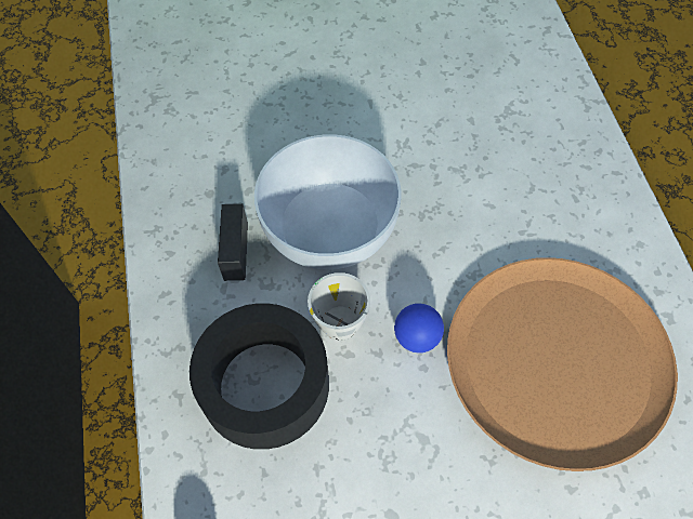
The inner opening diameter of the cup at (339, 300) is 4.8 centimeters.
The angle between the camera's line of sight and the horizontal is 61°.
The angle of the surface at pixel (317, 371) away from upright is 90°.
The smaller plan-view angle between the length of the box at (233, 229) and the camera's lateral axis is 88°.
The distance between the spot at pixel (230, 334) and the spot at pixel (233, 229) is 10.8 centimeters.
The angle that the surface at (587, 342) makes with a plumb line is 90°.
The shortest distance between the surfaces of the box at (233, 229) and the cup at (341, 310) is 7.3 centimeters.
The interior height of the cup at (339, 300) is 4.4 centimeters.
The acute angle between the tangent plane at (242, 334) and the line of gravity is 0°.
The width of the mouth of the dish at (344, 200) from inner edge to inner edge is 12.7 centimeters.
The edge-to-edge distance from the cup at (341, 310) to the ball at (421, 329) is 2.5 centimeters.
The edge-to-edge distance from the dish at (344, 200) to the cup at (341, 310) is 1.1 centimeters.
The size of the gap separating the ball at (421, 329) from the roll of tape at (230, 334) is 6.3 centimeters.
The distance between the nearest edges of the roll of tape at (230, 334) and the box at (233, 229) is 4.9 centimeters.
